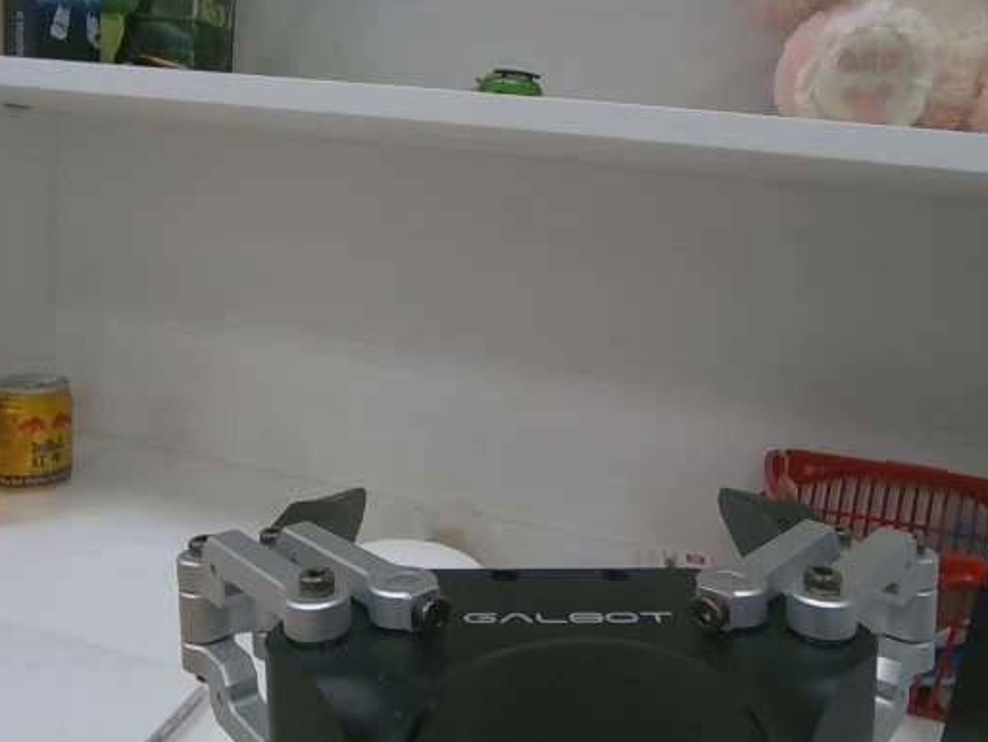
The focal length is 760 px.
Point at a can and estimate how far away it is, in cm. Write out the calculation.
Position in the image: (33, 410)
Endpoints: (33, 375), (33, 487)
Apparent size = 487 − 375 = 112 px
True size ≈ 9.6 cm
Depth = focal length × true size / apparent size = 760 × 9.6 / 112 = 65.1 cm
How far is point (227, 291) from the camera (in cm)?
73.3
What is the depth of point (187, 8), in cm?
56.4
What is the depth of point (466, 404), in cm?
68.9
